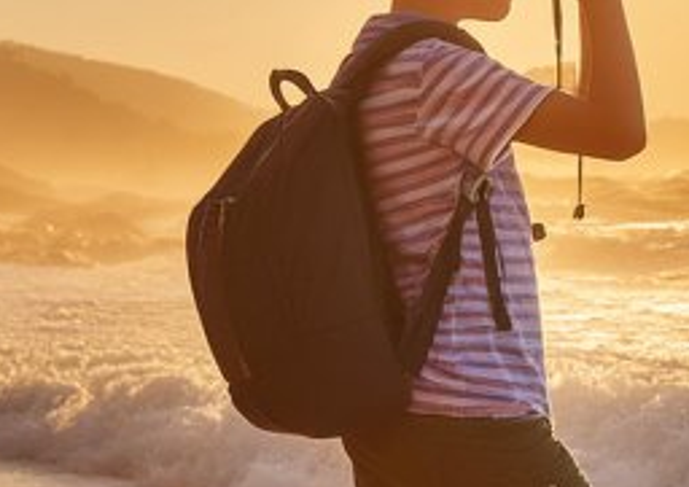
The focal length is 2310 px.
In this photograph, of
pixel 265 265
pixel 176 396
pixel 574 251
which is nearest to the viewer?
pixel 265 265

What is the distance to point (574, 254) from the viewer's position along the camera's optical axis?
26650 millimetres

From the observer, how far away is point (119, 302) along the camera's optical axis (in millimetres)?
21579

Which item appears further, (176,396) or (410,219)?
(176,396)

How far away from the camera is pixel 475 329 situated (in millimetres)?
3345

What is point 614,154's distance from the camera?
3.32 metres

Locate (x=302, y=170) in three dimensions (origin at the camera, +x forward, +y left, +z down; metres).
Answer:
(3.27, 0.06, -0.10)

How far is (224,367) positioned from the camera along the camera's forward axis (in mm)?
3318

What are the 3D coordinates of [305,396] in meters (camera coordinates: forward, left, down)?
(3.21, 0.05, 0.21)

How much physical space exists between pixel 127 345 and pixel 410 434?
1308cm

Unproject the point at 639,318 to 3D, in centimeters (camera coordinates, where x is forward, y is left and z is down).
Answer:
(1727, -221, 56)

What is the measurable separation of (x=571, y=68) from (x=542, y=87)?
1.09ft

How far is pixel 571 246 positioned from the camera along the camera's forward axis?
27.2 meters

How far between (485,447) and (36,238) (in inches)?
1695

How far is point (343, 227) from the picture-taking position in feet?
10.7

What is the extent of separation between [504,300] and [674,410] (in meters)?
7.80

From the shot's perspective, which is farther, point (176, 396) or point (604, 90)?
point (176, 396)

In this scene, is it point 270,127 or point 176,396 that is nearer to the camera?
point 270,127

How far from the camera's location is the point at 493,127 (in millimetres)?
3269

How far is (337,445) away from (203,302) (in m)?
7.84

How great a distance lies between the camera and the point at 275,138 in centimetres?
334

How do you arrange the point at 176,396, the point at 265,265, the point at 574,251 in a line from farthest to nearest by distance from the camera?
the point at 574,251 → the point at 176,396 → the point at 265,265

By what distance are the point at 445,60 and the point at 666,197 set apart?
34.1 meters
